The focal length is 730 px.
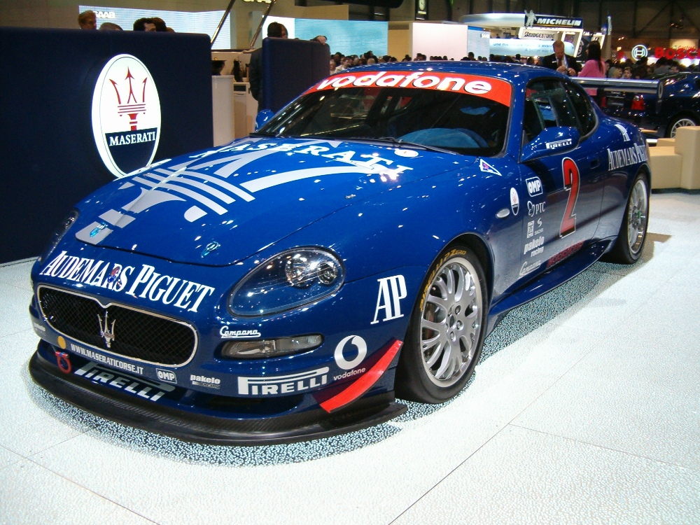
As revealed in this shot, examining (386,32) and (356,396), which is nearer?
(356,396)

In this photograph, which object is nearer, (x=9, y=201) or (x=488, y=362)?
(x=488, y=362)

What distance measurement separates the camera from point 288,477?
7.35ft

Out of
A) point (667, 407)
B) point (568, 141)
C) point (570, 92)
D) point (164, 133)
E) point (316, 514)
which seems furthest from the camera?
point (164, 133)

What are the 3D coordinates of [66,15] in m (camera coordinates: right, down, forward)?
(-5.63, -4.91, 14.52)

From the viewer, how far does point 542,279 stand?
350 cm

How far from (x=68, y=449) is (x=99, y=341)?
384 mm

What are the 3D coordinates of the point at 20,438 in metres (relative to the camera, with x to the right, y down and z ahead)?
(-1.11, 0.59, 2.46)

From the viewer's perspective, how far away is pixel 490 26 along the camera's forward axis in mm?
31406

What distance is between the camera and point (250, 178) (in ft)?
8.86

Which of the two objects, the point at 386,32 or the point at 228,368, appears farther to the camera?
the point at 386,32

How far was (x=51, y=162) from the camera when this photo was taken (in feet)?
15.4

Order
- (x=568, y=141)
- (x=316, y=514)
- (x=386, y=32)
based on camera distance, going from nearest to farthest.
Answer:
(x=316, y=514) < (x=568, y=141) < (x=386, y=32)

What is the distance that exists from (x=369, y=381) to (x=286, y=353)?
1.09ft

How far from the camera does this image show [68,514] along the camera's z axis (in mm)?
2041

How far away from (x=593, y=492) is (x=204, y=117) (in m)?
4.56

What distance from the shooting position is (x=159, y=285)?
2189 millimetres

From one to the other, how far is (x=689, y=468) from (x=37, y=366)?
2.24m

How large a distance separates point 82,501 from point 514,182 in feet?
6.62

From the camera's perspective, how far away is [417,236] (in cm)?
245

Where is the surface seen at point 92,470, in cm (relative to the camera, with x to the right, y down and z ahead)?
(-80, 64, 227)

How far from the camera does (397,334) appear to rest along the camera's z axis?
2.36m

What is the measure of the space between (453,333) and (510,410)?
14.2 inches
